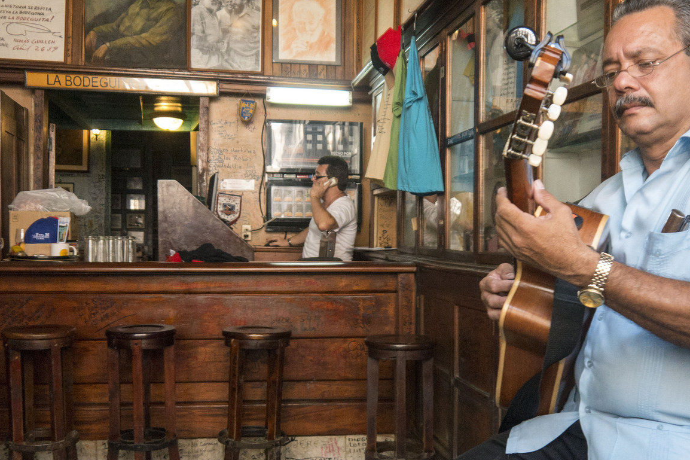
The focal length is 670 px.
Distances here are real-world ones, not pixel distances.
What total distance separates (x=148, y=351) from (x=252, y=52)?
358 cm

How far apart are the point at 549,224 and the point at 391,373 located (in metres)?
2.55

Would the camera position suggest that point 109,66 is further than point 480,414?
Yes

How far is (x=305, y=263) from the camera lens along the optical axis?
12.0 feet

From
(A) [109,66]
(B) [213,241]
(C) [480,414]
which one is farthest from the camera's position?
(A) [109,66]

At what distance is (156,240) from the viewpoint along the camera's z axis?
37.5 feet

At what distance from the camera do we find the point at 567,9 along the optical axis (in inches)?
98.9

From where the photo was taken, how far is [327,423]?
3.63m

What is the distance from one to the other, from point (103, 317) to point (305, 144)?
3198 mm

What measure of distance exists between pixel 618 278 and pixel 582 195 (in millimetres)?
1291

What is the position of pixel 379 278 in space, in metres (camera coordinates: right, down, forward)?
(0.19, 0.27, 3.66)

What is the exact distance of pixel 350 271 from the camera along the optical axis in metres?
3.62

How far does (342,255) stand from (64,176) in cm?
674

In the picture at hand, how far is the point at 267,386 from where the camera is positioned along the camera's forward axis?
10.4 feet

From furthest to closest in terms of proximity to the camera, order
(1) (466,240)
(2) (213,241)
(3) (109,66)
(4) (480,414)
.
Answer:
(3) (109,66) > (2) (213,241) > (1) (466,240) > (4) (480,414)

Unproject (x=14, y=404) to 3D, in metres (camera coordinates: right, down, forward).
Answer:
(-1.50, 0.79, 3.09)

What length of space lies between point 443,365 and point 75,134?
8382 millimetres

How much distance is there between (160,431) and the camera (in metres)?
3.39

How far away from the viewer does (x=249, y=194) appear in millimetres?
6302

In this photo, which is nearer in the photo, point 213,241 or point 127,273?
point 127,273

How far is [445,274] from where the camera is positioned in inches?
127

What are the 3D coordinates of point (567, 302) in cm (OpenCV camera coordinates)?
(49, 16, 145)

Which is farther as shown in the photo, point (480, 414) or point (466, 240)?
point (466, 240)
